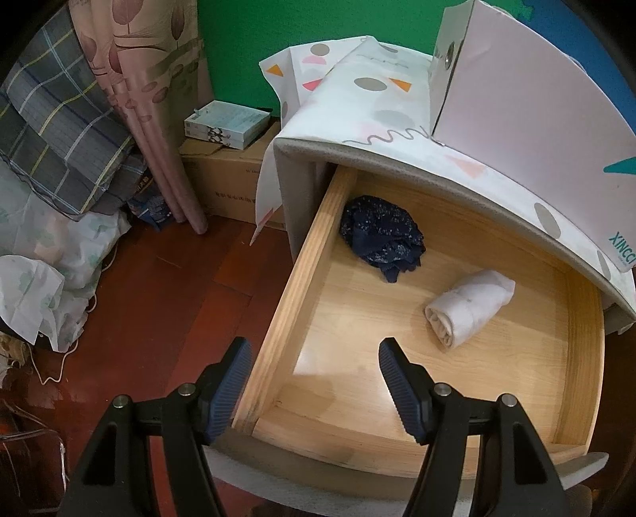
<question>Depth-wise, the crumpled dark blue speckled underwear at [382, 235] or the spot at [142, 314]: which comes first?</question>
<answer>The crumpled dark blue speckled underwear at [382, 235] is closest.</answer>
<question>How far back from the lens is the wooden drawer at [314, 247]?</question>
<answer>The depth is 18.0cm.</answer>
<question>For this image, determine the depth of the cardboard box at [227, 179].</question>
<answer>The depth is 50.0cm.</answer>
<question>Quick check: how far is the crumpled dark blue speckled underwear at [382, 235] from the wooden drawer at [314, 247]?</question>
<answer>Straight line: 8.8cm.</answer>
<question>Please tell me whether the spot at [212, 333] or the curtain at [159, 119] is farther from the camera.</question>
<answer>Probably the spot at [212, 333].</answer>
<question>What's the camera's distance to the spot at [326, 194]?</question>
<answer>The spot at [326, 194] sits about 20.2cm away.</answer>
<question>The spot at [180, 249] or the spot at [412, 361]: which one is farther away from the camera?</question>
<answer>The spot at [180, 249].</answer>
<question>Tell which is farther away: the spot at [495, 119] or the spot at [168, 95].</question>
<answer>Looks like the spot at [168, 95].</answer>
